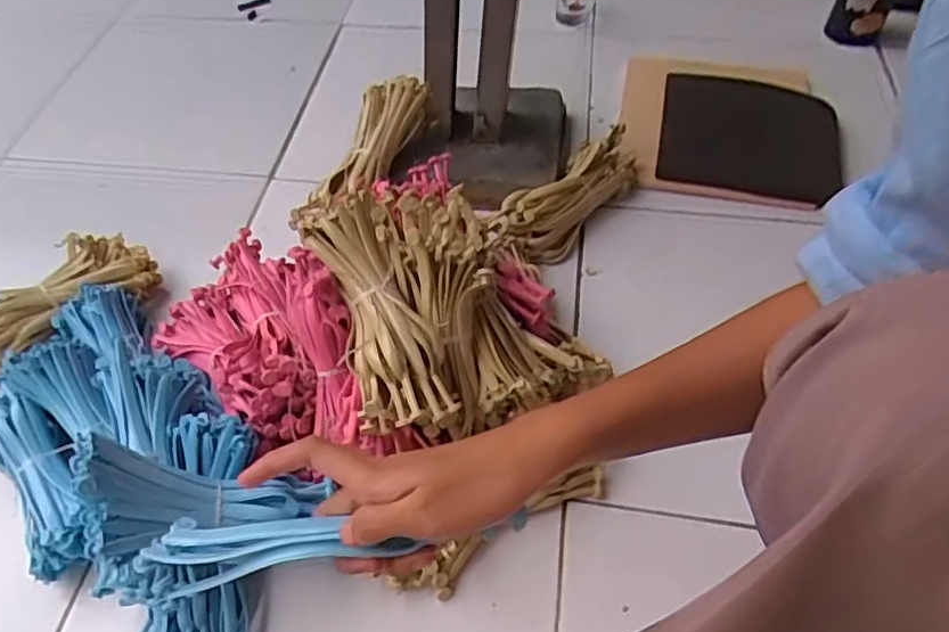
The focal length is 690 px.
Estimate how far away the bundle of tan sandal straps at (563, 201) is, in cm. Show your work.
Opposite edges: (501, 243), (634, 155)
Actual size ≈ 18.3 cm
Size in pixels = √((634 - 501)² + (243 - 155)²) = 159 px
Distance = focal length × actual size / size in pixels = 690 × 18.3 / 159 = 79.4 cm
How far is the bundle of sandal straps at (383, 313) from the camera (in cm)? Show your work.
Opposite edges: (343, 192), (428, 441)
Actual size ≈ 21.1 cm
Size in pixels = √((428 - 343)² + (441 - 192)²) = 263 px
Distance = focal length × actual size / size in pixels = 690 × 21.1 / 263 = 55.4 cm
